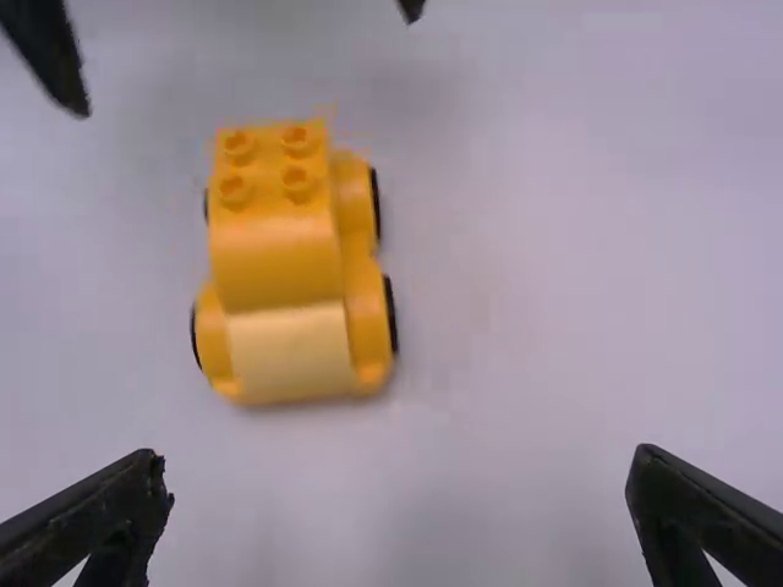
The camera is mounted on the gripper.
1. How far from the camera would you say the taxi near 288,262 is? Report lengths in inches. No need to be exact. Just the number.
5
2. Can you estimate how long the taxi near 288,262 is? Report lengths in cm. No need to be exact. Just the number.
9
